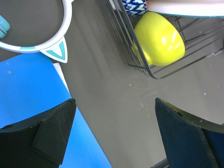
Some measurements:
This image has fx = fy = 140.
The object referred to as the small yellow-green bowl near (x=159, y=38) is roughly 10.1 cm long.
Of the small yellow-green bowl near (x=159, y=38) and the blue folder near (x=31, y=91), the lower depth value goes to the small yellow-green bowl.
Measured from the camera, the blue-patterned bowl near (x=134, y=7) is 24.1 cm away.
The blue-patterned bowl near (x=134, y=7) and the small yellow-green bowl near (x=159, y=38) sit about 7.5 cm from each other.
